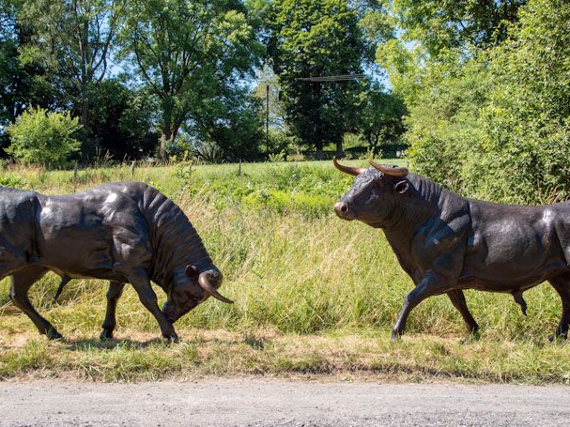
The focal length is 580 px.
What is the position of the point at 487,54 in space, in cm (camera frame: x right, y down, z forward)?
(664, -520, 1898)

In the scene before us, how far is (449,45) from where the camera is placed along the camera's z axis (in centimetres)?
2239

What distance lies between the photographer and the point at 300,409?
3.94 meters

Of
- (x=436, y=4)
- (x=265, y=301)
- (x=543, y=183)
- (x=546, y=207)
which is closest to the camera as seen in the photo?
(x=546, y=207)

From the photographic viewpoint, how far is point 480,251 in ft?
17.4

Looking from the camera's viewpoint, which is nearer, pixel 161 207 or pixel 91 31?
pixel 161 207

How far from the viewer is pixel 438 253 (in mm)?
5236

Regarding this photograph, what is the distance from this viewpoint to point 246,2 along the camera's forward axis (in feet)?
191

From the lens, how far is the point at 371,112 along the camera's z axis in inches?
2036

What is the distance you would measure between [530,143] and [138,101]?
40.0 metres

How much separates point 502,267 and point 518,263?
5.7 inches

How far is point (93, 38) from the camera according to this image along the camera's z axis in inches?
1831

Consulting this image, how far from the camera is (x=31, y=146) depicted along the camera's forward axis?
26801 millimetres

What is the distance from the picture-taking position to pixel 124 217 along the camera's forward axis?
5.07m

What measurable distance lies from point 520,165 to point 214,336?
27.2 ft

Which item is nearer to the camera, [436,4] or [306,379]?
[306,379]

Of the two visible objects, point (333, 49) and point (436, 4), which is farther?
point (333, 49)

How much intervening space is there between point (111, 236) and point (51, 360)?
112 centimetres

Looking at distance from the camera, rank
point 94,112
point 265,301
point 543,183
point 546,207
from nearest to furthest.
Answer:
point 546,207
point 265,301
point 543,183
point 94,112

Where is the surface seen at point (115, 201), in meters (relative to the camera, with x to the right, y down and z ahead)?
(-1.50, -0.11, 5.14)

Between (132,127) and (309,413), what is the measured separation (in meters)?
45.4

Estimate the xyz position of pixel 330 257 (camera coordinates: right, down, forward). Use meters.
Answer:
(0.58, 0.56, 7.45)

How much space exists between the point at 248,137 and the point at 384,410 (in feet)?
153
